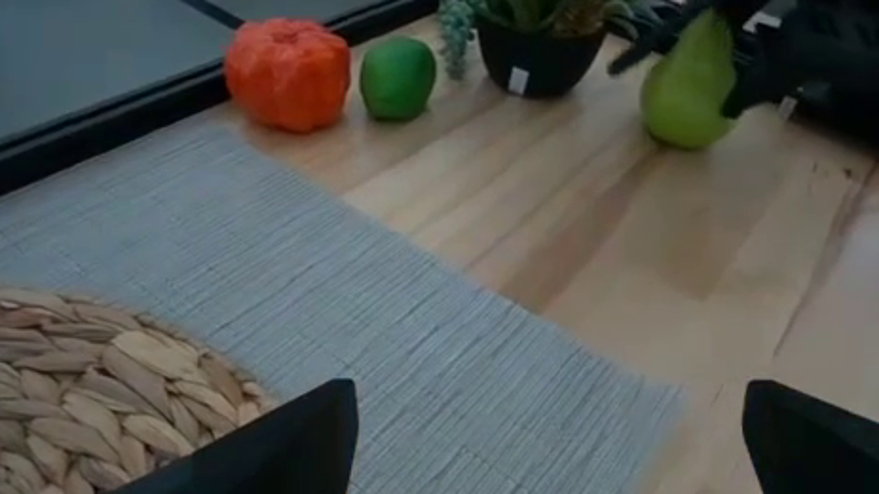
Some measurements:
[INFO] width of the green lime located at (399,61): 5.2 centimetres
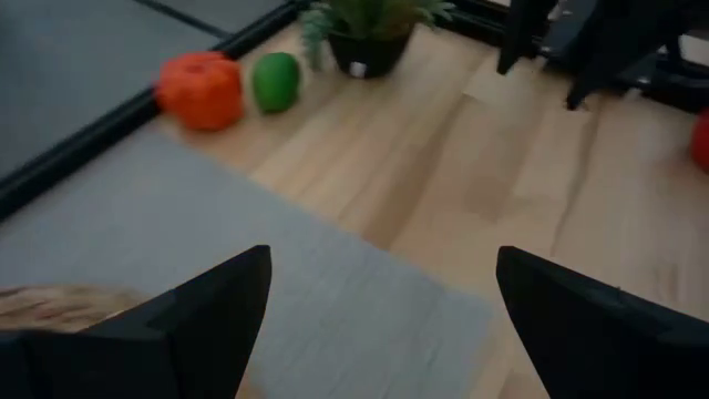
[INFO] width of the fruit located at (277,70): 4.6 centimetres
